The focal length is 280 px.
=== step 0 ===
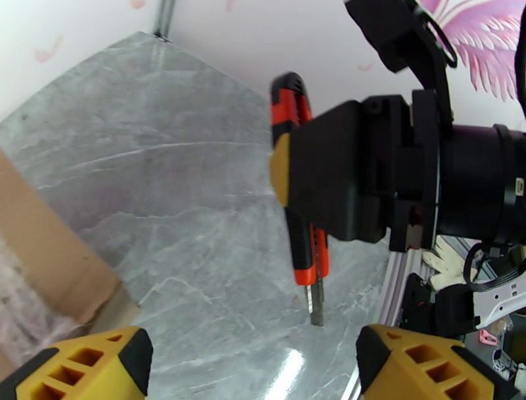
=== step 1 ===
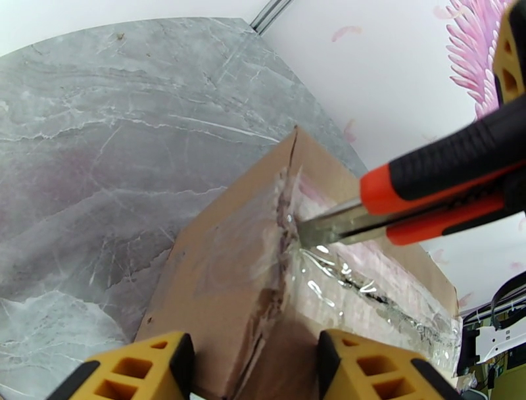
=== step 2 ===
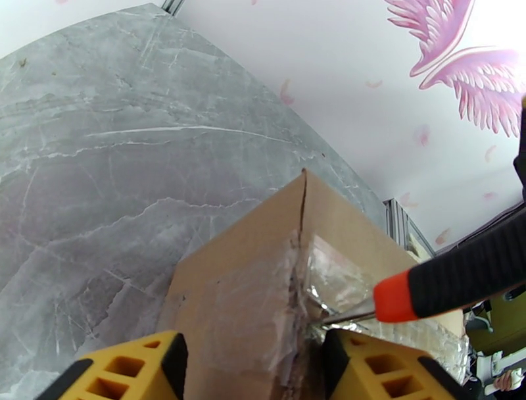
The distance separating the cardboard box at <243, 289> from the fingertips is 26 mm.
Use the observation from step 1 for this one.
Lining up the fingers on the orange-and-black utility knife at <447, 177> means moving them 43 mm to the right and 66 mm up.
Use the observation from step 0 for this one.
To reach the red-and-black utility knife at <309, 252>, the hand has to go right.
